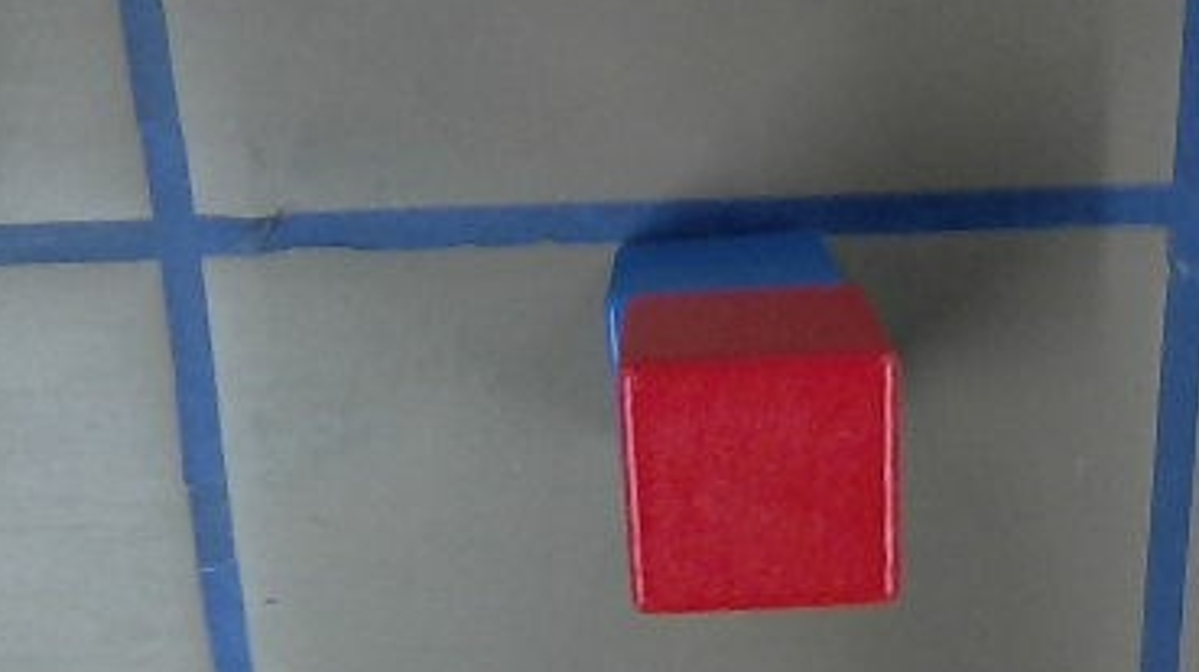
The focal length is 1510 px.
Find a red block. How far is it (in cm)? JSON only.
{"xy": [761, 394], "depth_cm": 26.3}
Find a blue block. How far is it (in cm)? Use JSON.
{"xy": [774, 261], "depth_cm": 32.7}
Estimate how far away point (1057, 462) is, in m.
0.371
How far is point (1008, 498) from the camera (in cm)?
37.4
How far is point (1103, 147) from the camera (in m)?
0.348
